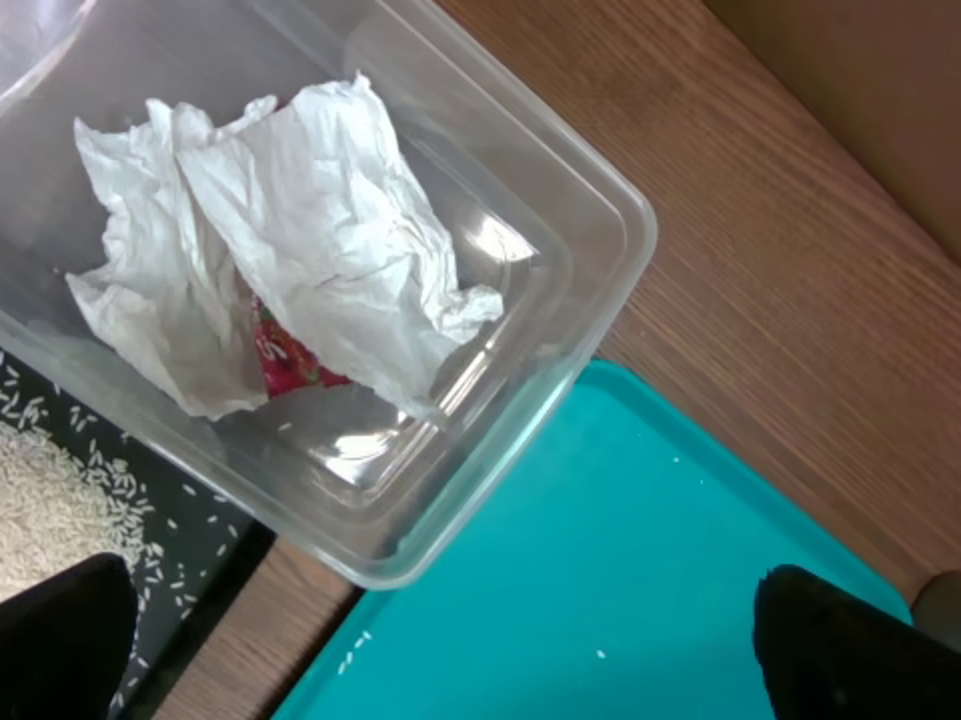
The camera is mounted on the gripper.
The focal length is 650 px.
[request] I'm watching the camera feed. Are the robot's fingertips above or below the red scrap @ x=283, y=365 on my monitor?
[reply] The robot's fingertips appear below the red scrap @ x=283, y=365 in the photo.
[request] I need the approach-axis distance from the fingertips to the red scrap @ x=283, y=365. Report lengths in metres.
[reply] 0.175 metres forward.
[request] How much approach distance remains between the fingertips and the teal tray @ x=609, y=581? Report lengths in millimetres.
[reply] The teal tray @ x=609, y=581 is 203 millimetres ahead.
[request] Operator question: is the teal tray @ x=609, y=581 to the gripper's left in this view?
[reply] no
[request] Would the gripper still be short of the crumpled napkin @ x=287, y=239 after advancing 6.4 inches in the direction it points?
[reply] yes
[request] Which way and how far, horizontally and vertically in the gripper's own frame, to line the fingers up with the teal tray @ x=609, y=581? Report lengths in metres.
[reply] To center the teal tray @ x=609, y=581 on the tool axis, the gripper moves 0.089 metres to the right and 0.199 metres down.
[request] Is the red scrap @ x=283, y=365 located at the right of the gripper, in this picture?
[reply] no
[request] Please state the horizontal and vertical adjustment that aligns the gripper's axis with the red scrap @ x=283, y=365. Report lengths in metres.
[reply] It's 0.070 metres to the left and 0.049 metres down in the gripper's frame.
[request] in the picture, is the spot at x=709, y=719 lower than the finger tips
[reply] Yes.
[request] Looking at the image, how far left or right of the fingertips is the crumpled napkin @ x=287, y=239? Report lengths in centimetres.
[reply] 7.0 centimetres to the left or so.
